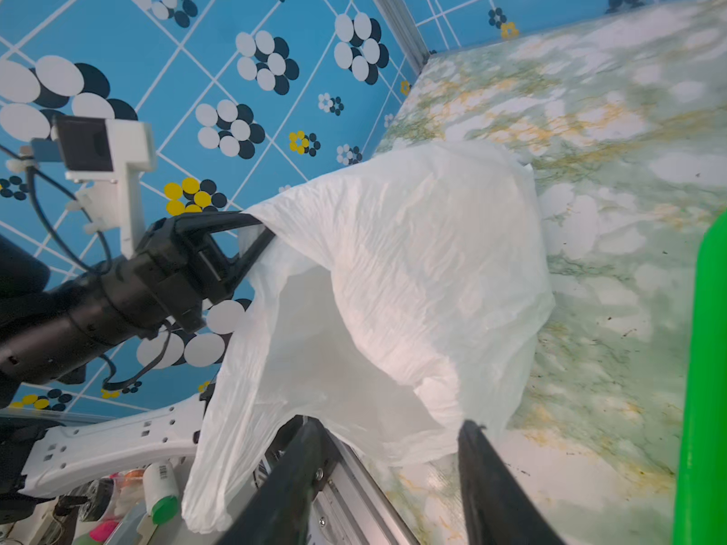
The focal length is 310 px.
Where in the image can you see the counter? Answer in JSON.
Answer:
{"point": [634, 142]}
